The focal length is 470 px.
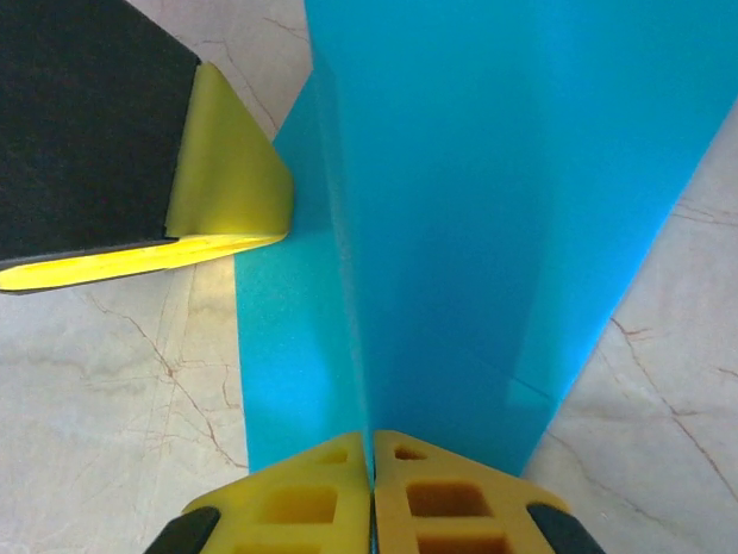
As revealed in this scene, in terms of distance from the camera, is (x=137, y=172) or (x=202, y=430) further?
(x=202, y=430)

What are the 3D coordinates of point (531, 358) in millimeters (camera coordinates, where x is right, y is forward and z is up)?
(30, 88, -15)

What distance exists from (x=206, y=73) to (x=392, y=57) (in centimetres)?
4.7

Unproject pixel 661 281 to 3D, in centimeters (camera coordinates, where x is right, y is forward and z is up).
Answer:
(5.2, 8.3, -0.1)

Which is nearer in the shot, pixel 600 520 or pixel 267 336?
pixel 600 520

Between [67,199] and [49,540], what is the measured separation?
0.373 ft

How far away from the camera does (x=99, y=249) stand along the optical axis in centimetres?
7.4

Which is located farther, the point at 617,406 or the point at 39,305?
the point at 39,305

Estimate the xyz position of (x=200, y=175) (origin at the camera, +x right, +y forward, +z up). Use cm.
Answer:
(-3.0, 8.3, 1.8)

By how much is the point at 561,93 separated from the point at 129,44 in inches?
3.16

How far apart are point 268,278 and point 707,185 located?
0.094m

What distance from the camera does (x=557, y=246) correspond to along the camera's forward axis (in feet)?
0.292

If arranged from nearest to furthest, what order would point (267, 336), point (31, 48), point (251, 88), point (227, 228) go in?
1. point (31, 48)
2. point (227, 228)
3. point (267, 336)
4. point (251, 88)

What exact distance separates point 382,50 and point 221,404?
0.314 ft

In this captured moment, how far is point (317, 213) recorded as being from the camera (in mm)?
115

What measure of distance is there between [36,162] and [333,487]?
6.6 centimetres

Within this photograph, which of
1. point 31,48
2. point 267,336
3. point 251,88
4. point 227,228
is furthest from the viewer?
point 251,88

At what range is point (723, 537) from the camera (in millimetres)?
71

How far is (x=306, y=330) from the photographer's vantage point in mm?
110

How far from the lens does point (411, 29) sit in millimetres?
111

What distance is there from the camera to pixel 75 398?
0.456 feet

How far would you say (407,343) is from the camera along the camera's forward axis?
0.098 meters

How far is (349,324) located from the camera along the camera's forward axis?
0.347 feet
